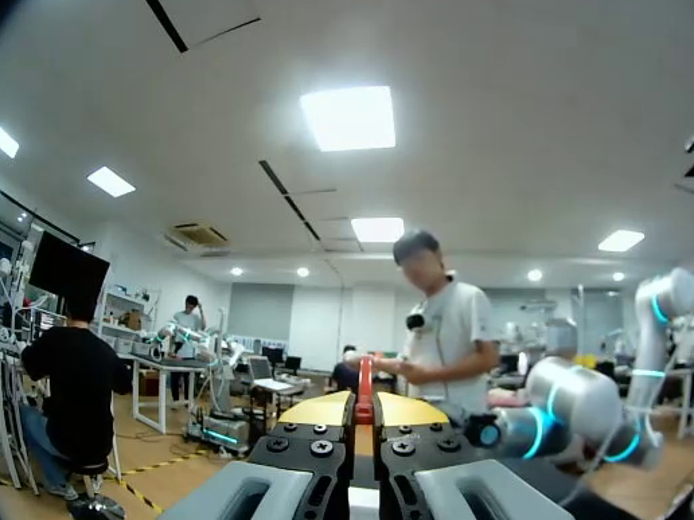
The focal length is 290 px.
Query: I'd like the distance from the camera to the point at column 367, row 297.
(A) 25.2 ft (B) 16.6 ft (C) 11.0 ft (D) 7.2 ft
Result: (B) 16.6 ft
Query: I'd like the distance from the camera to the point at column 209, row 254.
(A) 15.3 ft (B) 26.0 ft (C) 9.0 ft (D) 5.3 ft
Result: (A) 15.3 ft
Query: I'd like the distance from the camera to the point at column 188, row 450.
(A) 9.0 ft (B) 6.1 ft
Result: (B) 6.1 ft
Query: I'd like the distance from the camera to the point at column 139, row 269.
(A) 12.9 ft (B) 6.5 ft
Result: (A) 12.9 ft
Query: I'd like the distance from the camera to the point at column 398, row 194.
(A) 9.1 ft (B) 4.9 ft
Result: (A) 9.1 ft
Query: I'd like the distance from the camera to the point at column 170, row 474.
(A) 4.3 ft (B) 2.5 ft
Result: (A) 4.3 ft
Query: The point at column 361, row 501 — depth?
(A) 1.7 ft (B) 1.0 ft
Result: (B) 1.0 ft
